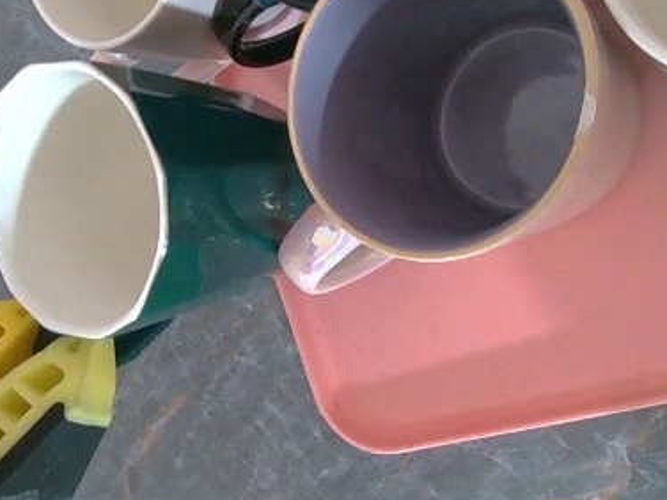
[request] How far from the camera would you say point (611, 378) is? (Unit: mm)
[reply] Point (611, 378) sits about 278 mm away.
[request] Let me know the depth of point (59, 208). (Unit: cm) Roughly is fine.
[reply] The camera is 24 cm from point (59, 208).
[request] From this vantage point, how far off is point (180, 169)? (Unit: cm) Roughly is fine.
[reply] About 20 cm.
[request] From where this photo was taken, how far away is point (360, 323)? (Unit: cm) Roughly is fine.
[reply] Close to 33 cm.
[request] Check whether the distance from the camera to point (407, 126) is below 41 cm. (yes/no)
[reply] yes
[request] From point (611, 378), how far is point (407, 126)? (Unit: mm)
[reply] Close to 132 mm.
